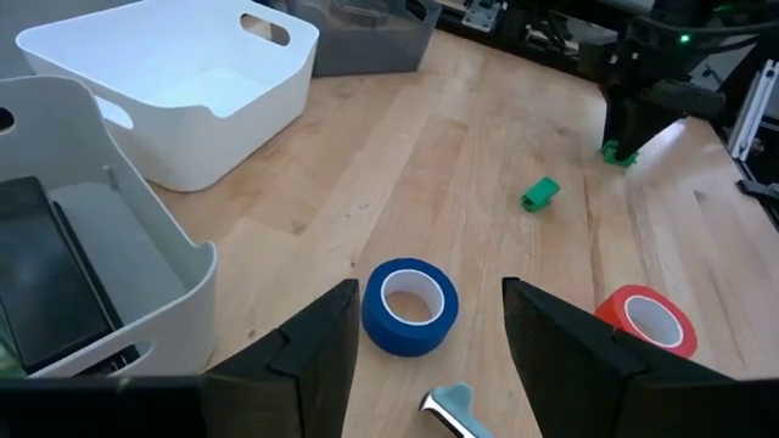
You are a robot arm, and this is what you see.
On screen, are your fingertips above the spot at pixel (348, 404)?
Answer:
Yes.
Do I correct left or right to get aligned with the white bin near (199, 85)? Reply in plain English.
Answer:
In this image, the white bin near (199, 85) sits on the gripper's left.
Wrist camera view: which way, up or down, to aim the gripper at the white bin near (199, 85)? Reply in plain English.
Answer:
In the camera picture, the vertical way to aim at the white bin near (199, 85) is up.
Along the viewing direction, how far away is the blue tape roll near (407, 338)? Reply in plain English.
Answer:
By my estimate, the blue tape roll near (407, 338) is 9.1 inches from the camera.
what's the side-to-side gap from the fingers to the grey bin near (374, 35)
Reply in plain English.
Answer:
The TCP must translate sideways to align with the grey bin near (374, 35), by 1.3 inches to the left.
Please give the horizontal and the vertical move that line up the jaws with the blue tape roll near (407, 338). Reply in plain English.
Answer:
To face the blue tape roll near (407, 338) head-on, the hand should translate 0.1 inches to the left and 3.5 inches down.
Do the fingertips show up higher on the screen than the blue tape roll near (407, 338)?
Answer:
Yes.
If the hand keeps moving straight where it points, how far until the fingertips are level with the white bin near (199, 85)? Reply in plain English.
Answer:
The approach-axis offset between the TCP and the white bin near (199, 85) is 12.9 inches.
